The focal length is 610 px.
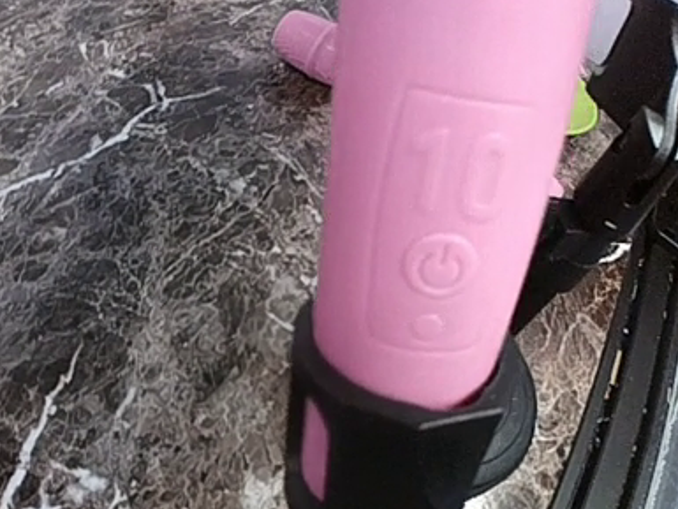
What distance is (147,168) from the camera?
353mm

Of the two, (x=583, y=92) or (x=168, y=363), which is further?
(x=583, y=92)

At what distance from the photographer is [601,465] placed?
305mm

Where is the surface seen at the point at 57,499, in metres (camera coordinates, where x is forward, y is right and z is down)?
(0.226, -0.122, 0.104)

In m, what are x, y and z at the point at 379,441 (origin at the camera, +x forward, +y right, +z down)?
(0.091, 0.007, 0.029)

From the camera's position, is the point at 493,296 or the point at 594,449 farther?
the point at 594,449

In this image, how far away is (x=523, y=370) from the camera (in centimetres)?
31.5

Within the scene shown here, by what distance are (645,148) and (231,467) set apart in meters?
0.211

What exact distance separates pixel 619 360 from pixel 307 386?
32.7 centimetres

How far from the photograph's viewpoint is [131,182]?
0.343m

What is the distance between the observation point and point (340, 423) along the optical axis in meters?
0.093

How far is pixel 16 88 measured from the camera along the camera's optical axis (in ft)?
1.221

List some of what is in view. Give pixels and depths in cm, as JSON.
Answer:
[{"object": "pink microphone", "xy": [453, 198], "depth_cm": 7.6}]

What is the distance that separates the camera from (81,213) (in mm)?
321

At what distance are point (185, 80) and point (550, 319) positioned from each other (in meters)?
0.294

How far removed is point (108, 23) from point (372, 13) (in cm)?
44.2

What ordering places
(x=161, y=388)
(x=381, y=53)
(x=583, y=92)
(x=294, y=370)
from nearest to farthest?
1. (x=381, y=53)
2. (x=294, y=370)
3. (x=161, y=388)
4. (x=583, y=92)

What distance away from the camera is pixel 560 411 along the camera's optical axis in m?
0.320
